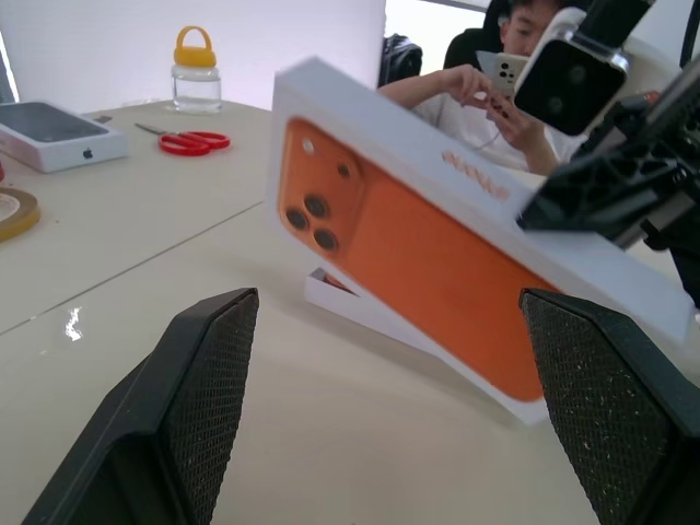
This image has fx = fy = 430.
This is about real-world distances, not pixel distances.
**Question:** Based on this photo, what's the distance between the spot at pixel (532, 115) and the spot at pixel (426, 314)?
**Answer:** Straight line: 4.7 inches.

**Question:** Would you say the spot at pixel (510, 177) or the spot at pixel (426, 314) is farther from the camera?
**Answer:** Probably the spot at pixel (426, 314).

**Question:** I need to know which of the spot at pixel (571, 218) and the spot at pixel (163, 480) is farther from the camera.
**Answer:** Probably the spot at pixel (571, 218).

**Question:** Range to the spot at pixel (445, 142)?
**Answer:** Looks like 7.1 inches.

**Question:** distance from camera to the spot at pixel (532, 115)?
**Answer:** Roughly 9.0 inches.

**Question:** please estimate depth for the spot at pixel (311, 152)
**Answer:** It's roughly 7.9 inches from the lens.

